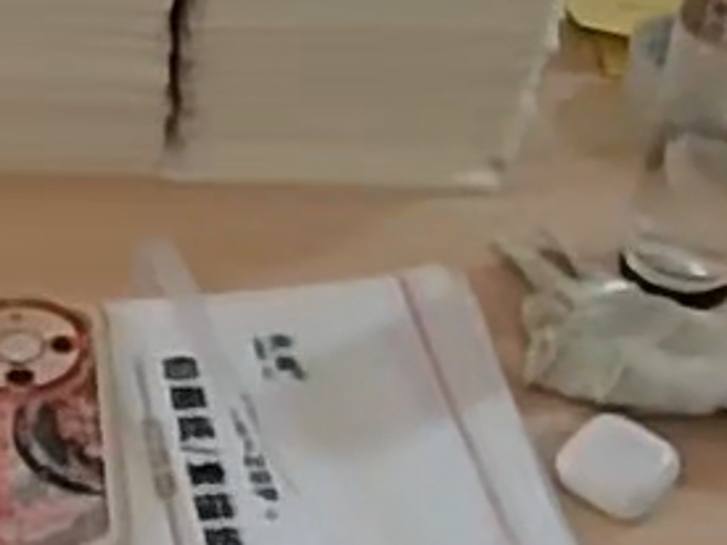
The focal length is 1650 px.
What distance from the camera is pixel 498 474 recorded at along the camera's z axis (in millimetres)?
742

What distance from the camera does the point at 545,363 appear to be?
800 mm

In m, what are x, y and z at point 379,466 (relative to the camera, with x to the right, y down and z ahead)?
(0.007, 0.086, 0.737)

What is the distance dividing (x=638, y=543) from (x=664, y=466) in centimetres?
4.3

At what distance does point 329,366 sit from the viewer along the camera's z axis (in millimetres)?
788

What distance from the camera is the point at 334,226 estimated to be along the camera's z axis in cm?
91.3

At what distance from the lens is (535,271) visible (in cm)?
86.1

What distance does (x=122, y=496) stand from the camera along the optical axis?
701mm

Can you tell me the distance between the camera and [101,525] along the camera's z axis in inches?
27.14

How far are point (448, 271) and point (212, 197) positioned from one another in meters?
0.157

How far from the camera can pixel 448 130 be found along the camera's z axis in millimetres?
917

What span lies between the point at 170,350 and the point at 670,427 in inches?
9.30

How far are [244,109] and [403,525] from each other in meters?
0.285

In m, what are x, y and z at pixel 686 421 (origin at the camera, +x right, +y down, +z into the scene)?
(0.151, 0.070, 0.774)

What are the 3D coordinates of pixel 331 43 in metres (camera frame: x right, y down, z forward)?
(-0.017, -0.123, 0.879)

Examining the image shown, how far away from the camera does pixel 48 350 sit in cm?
75.5
